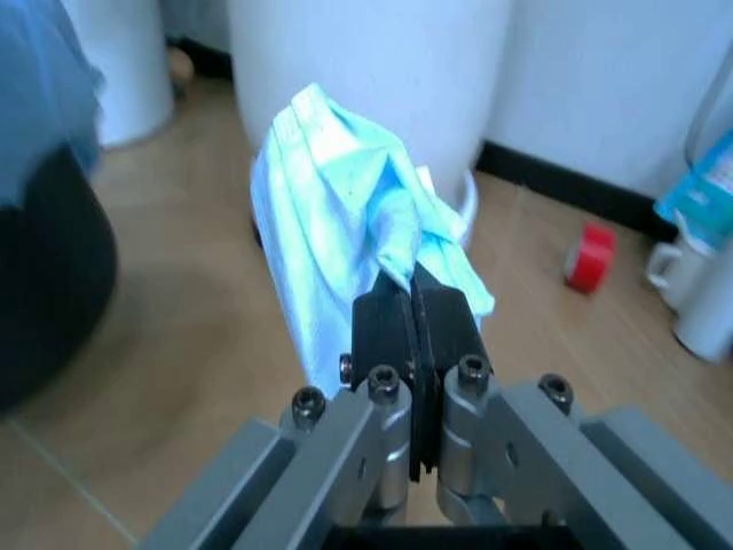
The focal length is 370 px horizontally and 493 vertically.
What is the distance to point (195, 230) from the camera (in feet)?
2.28

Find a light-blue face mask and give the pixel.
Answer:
[343,219]

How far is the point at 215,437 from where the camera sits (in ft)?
1.50

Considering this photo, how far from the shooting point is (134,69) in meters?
0.84

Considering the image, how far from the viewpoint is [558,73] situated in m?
0.78

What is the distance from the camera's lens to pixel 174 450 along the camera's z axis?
441 mm

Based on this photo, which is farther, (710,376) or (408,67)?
(710,376)

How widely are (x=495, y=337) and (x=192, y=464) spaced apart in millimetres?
446

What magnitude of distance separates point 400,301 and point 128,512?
42.5 cm

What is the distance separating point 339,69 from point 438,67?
11.2 centimetres

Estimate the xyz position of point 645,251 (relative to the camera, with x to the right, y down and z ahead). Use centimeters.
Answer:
(58.2, -4.1, 75.8)

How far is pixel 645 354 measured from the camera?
583 millimetres

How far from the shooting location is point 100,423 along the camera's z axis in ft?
1.49

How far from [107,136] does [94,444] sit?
0.63m

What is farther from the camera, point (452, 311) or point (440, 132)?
point (440, 132)

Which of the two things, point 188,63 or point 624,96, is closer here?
point 624,96

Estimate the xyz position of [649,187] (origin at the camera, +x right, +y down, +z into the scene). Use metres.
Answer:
(0.614, -0.146, 0.787)

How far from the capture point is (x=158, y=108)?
92.7 cm
